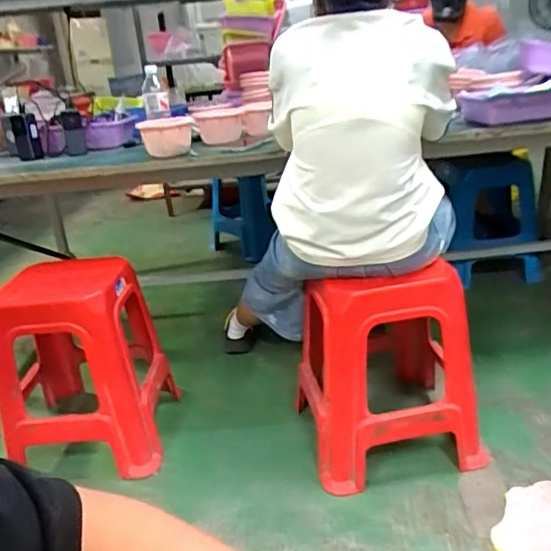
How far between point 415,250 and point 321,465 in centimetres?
53.8

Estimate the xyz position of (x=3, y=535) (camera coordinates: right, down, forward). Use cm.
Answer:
(-11.6, 11.1, 23.6)

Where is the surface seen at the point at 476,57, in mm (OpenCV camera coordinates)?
(827, -901, 2278)

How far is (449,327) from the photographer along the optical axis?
1.172m

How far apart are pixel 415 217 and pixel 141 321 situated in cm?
84.1

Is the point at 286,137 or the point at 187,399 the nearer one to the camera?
the point at 286,137

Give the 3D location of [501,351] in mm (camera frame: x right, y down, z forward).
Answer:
(728, 247, 1782)

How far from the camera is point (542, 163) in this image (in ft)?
7.575

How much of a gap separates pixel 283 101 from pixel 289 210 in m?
0.261

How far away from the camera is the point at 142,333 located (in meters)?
1.589

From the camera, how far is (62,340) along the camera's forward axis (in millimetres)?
1650

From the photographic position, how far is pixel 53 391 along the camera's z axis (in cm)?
168.6

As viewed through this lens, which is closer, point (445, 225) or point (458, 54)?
point (445, 225)

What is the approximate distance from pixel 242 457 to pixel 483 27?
2.093 meters

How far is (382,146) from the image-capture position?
3.377 feet

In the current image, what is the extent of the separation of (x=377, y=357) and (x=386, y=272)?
49.2cm

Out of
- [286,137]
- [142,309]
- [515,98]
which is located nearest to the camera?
[286,137]

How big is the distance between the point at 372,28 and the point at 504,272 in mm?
1449

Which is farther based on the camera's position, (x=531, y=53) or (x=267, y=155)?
(x=531, y=53)

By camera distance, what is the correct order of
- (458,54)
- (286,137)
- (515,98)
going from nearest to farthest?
(286,137)
(515,98)
(458,54)

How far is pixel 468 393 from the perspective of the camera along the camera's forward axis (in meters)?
1.225

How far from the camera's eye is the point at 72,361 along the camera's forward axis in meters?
1.657

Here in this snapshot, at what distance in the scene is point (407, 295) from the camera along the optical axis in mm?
1134
